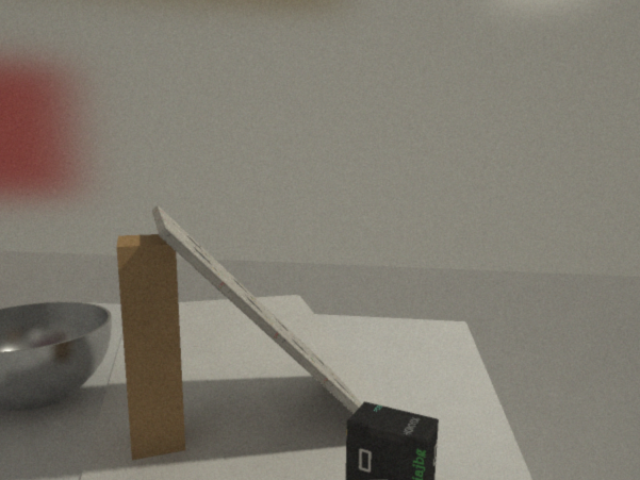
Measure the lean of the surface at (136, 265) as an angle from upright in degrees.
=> about 0 deg
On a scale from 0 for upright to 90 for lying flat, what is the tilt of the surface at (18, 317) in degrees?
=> about 5 deg
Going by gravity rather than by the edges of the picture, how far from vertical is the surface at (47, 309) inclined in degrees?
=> about 4 deg
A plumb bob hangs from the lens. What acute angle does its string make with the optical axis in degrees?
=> about 80 deg
